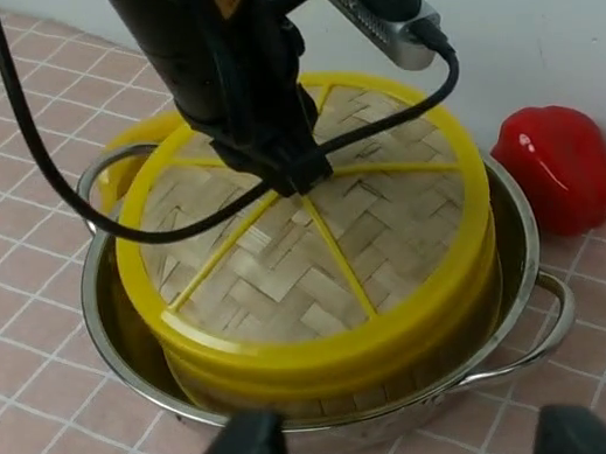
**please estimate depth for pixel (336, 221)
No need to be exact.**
Approximately 0.62 meters.

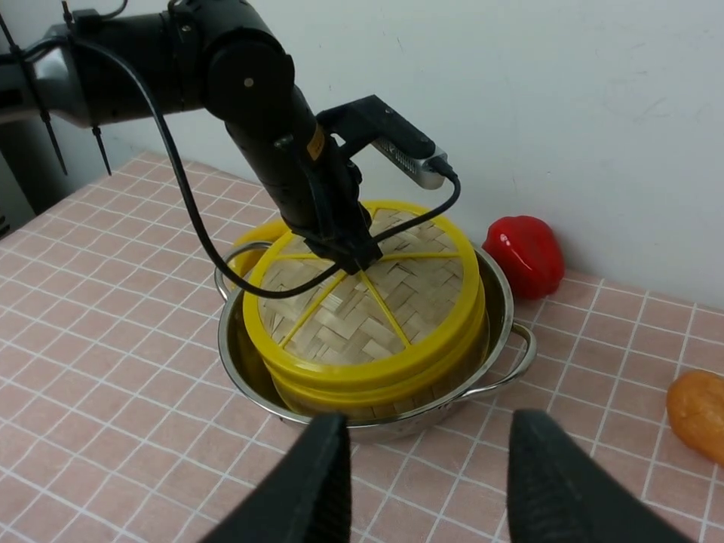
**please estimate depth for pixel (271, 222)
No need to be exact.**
Approximately 0.84 meters.

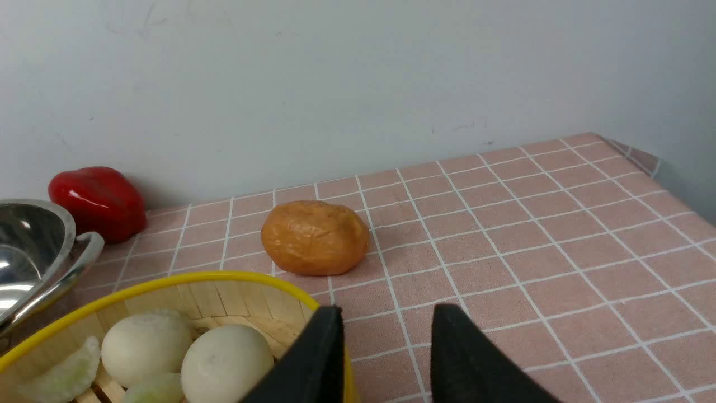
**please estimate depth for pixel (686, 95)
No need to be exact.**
Approximately 0.60 meters.

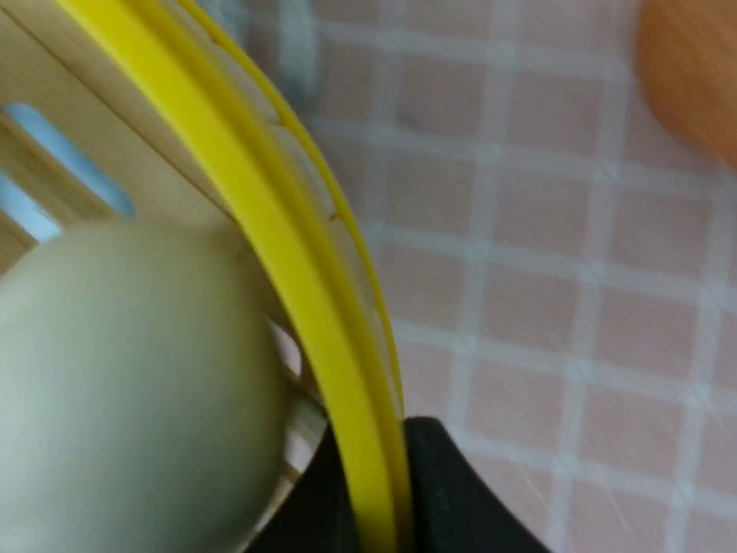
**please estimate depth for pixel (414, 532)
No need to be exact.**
Approximately 0.09 meters.

